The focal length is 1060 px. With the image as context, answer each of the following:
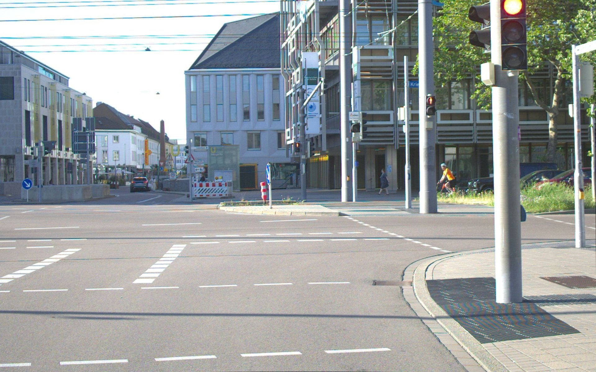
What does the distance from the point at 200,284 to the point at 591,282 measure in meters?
4.95

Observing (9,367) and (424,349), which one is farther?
(424,349)

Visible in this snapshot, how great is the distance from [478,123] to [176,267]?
5334 centimetres

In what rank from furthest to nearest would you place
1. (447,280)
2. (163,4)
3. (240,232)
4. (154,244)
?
(163,4), (240,232), (154,244), (447,280)

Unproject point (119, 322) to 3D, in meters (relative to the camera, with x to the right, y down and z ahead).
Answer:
(-1.72, 1.36, 10.39)

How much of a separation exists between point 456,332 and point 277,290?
3624 mm

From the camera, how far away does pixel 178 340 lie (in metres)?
9.34

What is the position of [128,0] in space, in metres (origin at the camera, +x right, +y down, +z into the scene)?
(-5.30, -5.73, 33.70)

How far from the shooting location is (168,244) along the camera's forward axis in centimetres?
2052

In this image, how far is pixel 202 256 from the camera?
1783 cm

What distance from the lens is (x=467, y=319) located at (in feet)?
34.1

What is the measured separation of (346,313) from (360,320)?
0.59 m

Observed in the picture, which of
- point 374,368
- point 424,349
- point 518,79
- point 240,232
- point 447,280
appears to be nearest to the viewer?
point 374,368

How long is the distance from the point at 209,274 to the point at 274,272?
91 cm

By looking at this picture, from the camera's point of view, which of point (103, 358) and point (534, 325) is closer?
point (103, 358)

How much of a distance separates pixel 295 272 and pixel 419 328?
5022mm

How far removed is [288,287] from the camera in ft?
43.1

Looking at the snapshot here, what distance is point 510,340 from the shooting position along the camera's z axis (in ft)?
29.8

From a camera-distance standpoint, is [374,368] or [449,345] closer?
[374,368]

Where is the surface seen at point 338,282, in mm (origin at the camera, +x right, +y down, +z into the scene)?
(554, 1285, 13713)

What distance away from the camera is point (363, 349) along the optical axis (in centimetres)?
884

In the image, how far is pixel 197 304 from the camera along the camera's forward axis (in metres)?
11.6

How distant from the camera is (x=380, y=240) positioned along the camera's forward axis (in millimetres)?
21206
